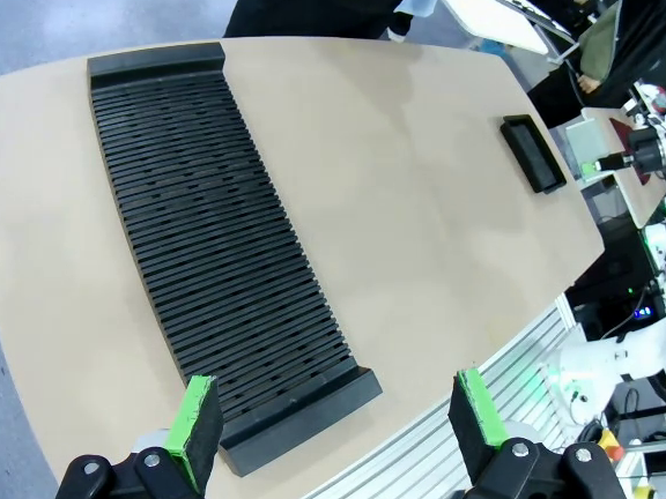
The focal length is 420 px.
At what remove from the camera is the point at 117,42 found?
1.400 meters

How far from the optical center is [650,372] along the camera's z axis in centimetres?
70.1

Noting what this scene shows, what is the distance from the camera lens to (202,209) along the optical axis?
423 millimetres

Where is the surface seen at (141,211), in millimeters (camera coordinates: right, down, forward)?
(-192, -39, 391)

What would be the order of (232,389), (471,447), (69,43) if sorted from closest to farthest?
1. (471,447)
2. (232,389)
3. (69,43)

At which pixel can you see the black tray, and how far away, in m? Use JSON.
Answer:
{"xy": [532, 153], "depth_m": 0.863}

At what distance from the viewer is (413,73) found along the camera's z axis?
2.438 feet

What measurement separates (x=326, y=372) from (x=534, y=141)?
0.774m

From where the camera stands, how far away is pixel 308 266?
46.2 centimetres

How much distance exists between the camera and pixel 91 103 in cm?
40.1

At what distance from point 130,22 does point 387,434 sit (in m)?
1.812

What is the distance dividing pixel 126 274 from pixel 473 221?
0.532 metres

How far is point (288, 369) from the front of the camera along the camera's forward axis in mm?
406

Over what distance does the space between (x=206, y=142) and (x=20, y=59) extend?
4.649 ft

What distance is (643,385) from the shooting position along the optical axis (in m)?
2.257

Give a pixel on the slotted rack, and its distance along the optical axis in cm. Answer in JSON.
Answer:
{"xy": [207, 261], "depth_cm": 40.7}

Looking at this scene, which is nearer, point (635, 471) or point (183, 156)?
point (183, 156)

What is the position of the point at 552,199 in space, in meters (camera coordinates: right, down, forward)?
(0.493, -0.117, 0.854)

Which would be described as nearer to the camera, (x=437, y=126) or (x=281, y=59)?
(x=281, y=59)
